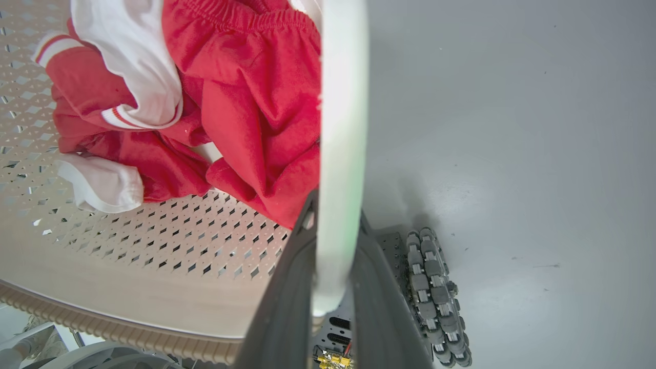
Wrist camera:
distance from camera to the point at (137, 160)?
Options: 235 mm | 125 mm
235 mm
